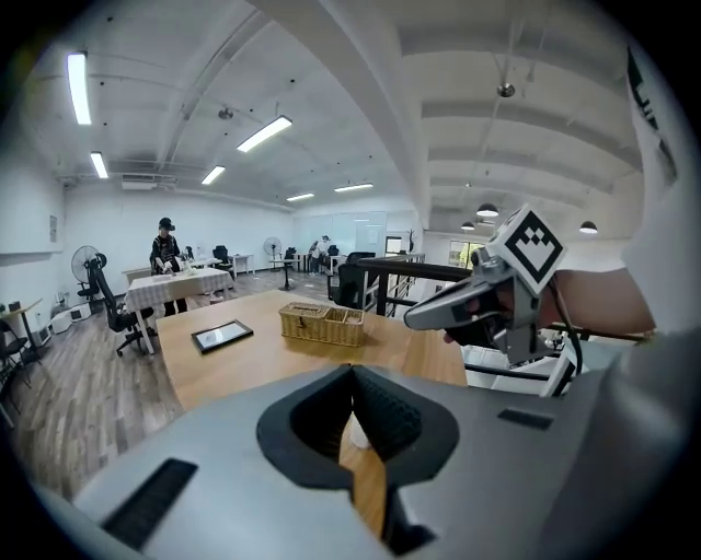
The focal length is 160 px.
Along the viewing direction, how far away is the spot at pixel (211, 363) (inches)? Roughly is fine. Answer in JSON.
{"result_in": 15}
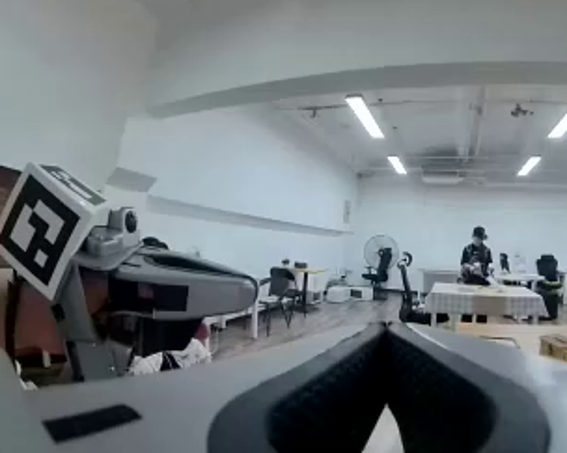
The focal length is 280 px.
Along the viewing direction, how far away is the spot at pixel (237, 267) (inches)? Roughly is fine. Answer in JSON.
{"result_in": 173}
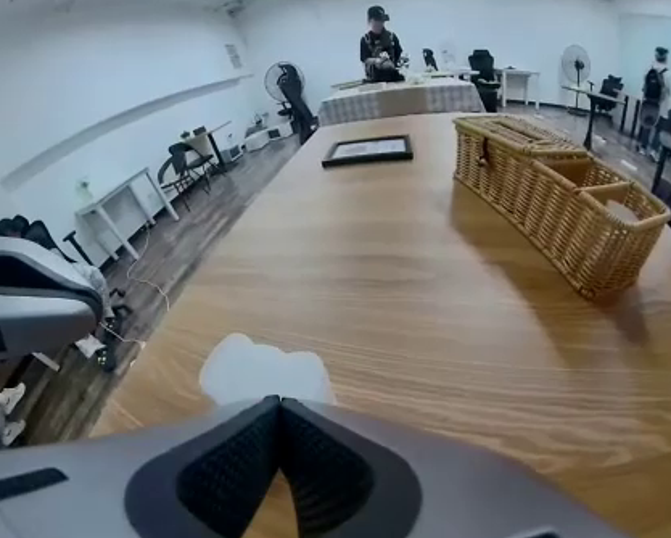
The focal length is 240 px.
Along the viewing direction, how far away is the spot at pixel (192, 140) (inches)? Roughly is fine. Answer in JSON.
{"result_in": 134}
